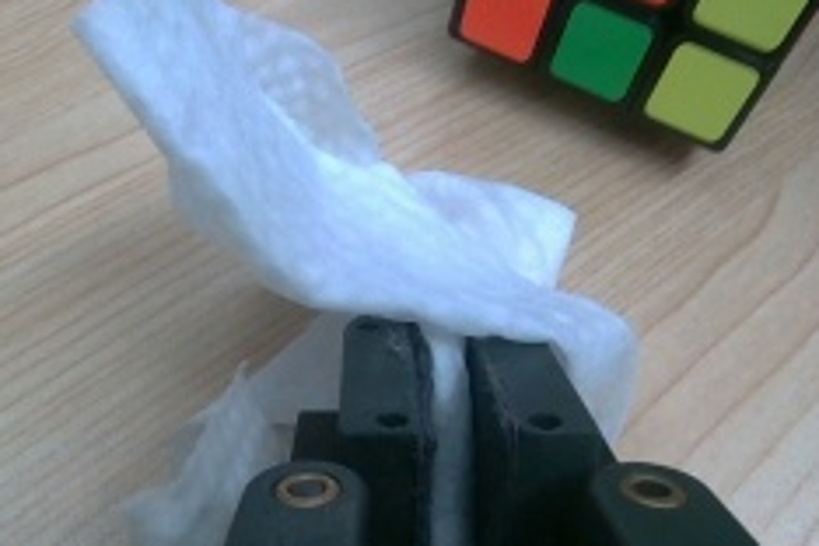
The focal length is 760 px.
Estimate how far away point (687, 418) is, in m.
0.12
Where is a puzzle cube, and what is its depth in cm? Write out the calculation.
Location: (656, 12)
Endpoints: (456, 36), (796, 36)
Span in pixels = 796 - 456 = 340 px
Actual span: about 5.8 cm
Distance = focal length * actual span / span in pixels = 760 * 5.8 / 340 = 13.0 cm
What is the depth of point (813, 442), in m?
0.12
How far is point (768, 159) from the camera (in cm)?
15.0
